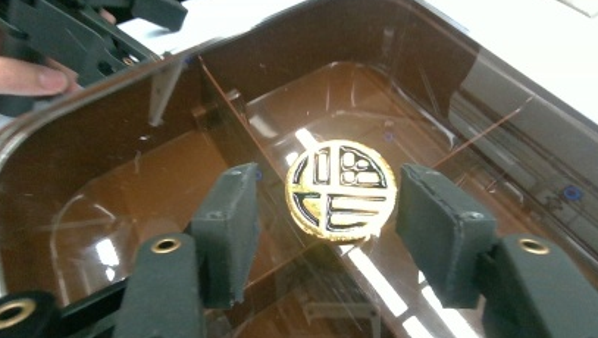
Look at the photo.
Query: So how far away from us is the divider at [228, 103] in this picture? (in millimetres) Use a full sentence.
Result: Looking through the camera, the divider at [228, 103] is about 173 mm away.
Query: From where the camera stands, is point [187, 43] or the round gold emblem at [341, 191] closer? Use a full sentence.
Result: When point [187, 43] and the round gold emblem at [341, 191] are compared by distance to the camera, the closer is the round gold emblem at [341, 191].
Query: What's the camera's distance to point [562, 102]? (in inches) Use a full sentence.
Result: The depth of point [562, 102] is 6 in.
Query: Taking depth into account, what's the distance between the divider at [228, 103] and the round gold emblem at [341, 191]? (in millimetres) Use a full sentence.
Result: A string stretched from the divider at [228, 103] to the round gold emblem at [341, 191] would measure 101 mm.
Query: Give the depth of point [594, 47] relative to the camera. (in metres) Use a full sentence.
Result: Looking through the camera, point [594, 47] is about 0.26 m away.
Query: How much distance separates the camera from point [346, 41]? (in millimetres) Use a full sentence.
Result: In this image, the depth of point [346, 41] is roughly 227 mm.
